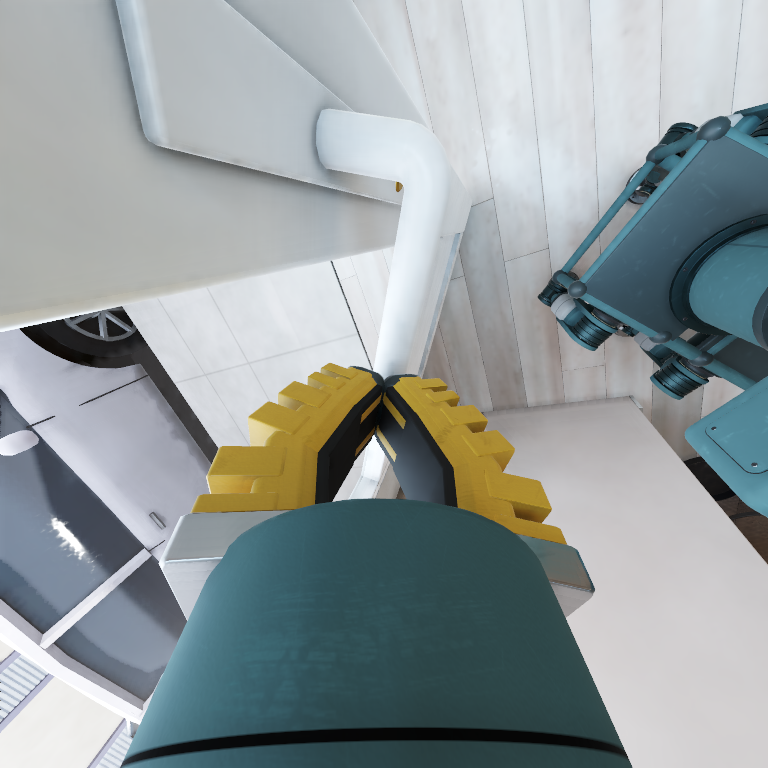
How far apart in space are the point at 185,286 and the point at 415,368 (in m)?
0.965

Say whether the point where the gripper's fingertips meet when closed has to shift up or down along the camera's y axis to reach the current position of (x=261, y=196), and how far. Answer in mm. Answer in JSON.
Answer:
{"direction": "up", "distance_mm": 77}

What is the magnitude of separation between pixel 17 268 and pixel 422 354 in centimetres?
111.0

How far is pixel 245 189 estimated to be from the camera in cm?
9.0

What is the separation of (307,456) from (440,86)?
1.221 meters

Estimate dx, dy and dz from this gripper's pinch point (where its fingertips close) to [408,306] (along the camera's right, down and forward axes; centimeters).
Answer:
(1.3, -4.6, 0.6)

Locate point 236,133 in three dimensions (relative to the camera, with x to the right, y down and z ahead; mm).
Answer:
(-39, -66, 75)

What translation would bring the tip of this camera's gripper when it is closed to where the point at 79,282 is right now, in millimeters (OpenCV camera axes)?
(-61, -34, -59)

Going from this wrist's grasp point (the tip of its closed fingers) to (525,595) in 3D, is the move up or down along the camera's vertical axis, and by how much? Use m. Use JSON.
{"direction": "down", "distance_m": 0.016}

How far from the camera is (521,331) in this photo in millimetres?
1106

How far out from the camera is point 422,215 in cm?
10.5

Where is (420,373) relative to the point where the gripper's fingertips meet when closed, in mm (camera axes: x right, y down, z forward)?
(155, -57, 1074)

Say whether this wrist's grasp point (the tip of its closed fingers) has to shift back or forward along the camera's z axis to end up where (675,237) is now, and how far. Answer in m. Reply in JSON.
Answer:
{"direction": "forward", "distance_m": 0.374}

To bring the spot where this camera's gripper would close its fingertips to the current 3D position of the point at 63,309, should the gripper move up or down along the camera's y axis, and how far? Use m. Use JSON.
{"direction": "up", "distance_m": 0.028}

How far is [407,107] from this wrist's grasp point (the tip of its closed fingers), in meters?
0.215

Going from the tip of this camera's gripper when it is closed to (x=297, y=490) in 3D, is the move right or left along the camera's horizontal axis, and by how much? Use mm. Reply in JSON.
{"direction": "left", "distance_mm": 17}

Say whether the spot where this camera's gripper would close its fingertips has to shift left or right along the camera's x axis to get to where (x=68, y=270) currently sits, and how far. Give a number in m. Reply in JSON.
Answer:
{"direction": "left", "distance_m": 0.061}

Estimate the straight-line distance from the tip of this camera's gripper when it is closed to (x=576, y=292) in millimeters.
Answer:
627

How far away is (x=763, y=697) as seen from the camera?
16.59 inches

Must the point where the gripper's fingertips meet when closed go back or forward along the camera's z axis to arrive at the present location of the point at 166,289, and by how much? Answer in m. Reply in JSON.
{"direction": "back", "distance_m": 0.041}
